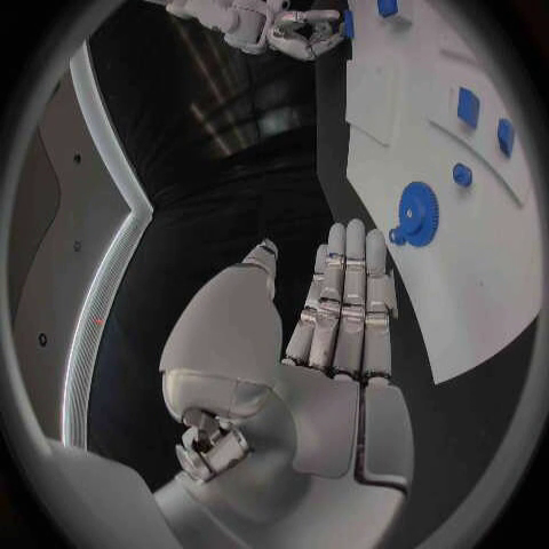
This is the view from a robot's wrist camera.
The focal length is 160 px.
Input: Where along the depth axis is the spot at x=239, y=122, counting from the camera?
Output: Roughly 93.3 centimeters.
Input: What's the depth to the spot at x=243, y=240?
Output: The depth is 95.4 centimeters.
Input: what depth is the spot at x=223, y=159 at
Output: Maybe 117.2 centimeters.
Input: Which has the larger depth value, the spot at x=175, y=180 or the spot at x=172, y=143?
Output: The spot at x=175, y=180 sits farther back.
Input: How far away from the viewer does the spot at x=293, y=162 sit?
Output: Roughly 113.9 centimeters.
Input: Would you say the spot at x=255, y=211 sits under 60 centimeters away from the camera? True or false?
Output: False.
